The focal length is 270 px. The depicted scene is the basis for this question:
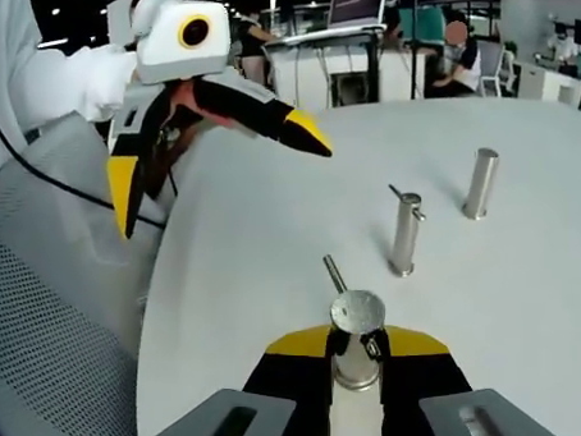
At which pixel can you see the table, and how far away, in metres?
[531,280], 0.140 metres

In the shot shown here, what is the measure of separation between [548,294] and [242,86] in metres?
0.30

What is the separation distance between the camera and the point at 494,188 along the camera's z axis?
0.24 metres

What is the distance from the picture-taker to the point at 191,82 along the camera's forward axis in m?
0.21

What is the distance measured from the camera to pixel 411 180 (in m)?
0.27

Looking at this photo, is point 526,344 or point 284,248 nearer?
point 526,344

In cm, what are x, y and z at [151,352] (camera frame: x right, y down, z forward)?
(-10.5, 9.6, 16.2)

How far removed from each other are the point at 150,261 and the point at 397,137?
0.37 meters

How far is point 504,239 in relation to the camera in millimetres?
178

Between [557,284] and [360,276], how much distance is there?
16.2 centimetres

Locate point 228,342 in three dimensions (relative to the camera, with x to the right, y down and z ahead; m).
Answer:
(-0.044, 0.081, 0.164)

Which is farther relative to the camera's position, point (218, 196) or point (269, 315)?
point (218, 196)

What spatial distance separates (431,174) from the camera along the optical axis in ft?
0.91

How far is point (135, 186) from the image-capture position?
135mm

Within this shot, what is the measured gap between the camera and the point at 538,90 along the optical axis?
1802mm

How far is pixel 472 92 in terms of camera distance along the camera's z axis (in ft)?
5.69

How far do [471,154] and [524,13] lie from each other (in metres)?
5.84

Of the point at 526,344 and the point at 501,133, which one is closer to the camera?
the point at 526,344

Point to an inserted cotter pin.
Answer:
[337,275]
